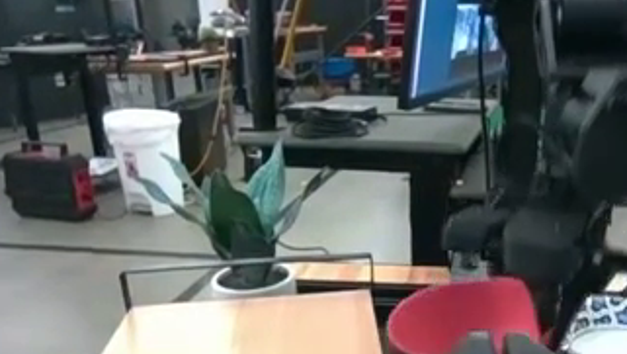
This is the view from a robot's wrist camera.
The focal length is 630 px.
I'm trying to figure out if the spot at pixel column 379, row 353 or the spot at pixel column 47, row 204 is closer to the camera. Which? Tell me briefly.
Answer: Should be the spot at pixel column 379, row 353.
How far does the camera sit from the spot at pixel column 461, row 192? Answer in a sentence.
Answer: That's 3.8 feet.
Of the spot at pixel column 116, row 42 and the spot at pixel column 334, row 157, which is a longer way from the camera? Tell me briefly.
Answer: the spot at pixel column 116, row 42
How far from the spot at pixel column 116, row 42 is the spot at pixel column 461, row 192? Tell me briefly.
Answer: Straight line: 14.9 feet.
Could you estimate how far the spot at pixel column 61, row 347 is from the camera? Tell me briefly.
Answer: Looks like 8.7 feet.
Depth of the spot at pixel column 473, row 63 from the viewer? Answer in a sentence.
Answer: It's about 4.1 feet away.
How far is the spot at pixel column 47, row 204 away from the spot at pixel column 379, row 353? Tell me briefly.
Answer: roughly 13.6 feet
